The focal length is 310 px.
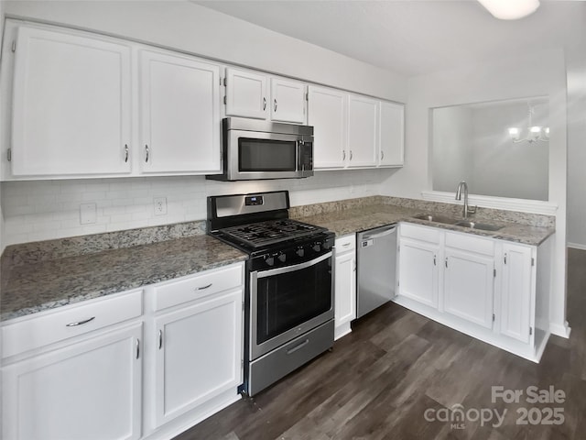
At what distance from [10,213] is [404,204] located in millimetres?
3682

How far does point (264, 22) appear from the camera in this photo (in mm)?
2238

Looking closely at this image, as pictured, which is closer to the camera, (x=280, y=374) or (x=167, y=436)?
(x=167, y=436)

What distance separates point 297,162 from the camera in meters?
2.57

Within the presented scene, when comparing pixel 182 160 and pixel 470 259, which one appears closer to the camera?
pixel 182 160

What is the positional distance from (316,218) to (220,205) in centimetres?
110

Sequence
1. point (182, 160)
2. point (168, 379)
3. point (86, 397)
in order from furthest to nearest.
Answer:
point (182, 160), point (168, 379), point (86, 397)

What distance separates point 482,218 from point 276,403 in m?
2.66

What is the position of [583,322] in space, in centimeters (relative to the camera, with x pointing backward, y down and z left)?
(-302, 99, -281)

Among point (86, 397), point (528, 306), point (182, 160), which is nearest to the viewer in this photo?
point (86, 397)

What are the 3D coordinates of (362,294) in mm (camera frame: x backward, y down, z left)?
(-2871, 687, -636)

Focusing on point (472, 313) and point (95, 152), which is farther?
point (472, 313)

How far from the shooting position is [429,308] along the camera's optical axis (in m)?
3.12

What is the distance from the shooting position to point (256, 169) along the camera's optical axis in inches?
91.7

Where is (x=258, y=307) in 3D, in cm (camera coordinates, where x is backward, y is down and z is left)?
(-200, 56, 22)

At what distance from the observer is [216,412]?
1.96 metres

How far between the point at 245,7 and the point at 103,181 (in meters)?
1.46

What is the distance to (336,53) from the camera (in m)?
2.86

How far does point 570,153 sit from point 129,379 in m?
7.01

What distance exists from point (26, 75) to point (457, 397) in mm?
3075

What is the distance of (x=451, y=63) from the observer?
3158mm

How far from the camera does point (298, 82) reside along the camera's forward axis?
8.46ft

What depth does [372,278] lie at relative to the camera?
2965mm
